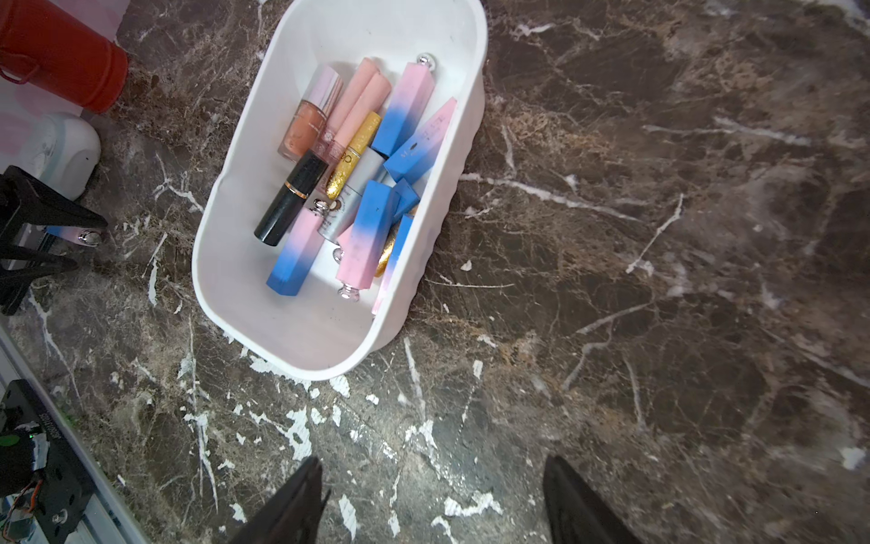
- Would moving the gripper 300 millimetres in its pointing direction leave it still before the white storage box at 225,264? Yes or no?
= No.
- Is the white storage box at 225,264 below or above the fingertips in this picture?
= Above.
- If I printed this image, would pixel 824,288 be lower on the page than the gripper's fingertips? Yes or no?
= No.
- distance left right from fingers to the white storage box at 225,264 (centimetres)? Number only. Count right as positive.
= -16.2
